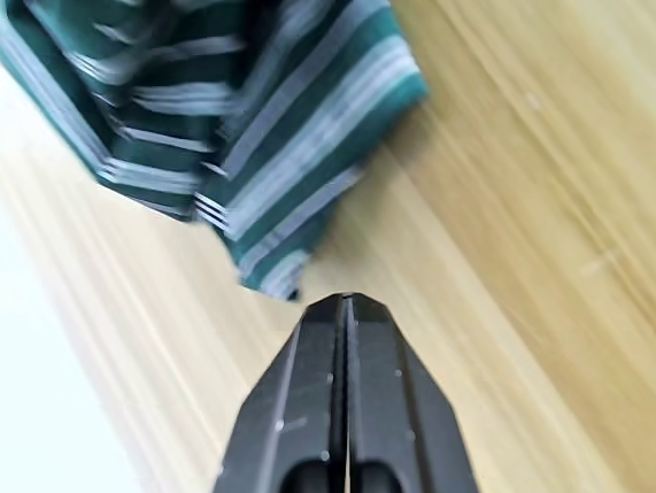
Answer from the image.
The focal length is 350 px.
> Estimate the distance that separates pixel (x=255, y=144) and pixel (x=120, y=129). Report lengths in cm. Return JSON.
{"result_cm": 6.8}
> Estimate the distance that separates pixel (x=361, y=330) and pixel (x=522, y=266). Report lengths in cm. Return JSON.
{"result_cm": 8.3}
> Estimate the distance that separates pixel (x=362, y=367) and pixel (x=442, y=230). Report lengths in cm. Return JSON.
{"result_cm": 9.0}
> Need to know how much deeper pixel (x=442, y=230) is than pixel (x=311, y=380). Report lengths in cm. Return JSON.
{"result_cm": 7.8}
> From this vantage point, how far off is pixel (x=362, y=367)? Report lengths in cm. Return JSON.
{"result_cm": 6.2}
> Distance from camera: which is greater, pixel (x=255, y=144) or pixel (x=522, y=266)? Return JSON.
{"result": "pixel (x=255, y=144)"}
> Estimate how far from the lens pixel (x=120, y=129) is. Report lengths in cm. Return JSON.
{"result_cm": 17.3}
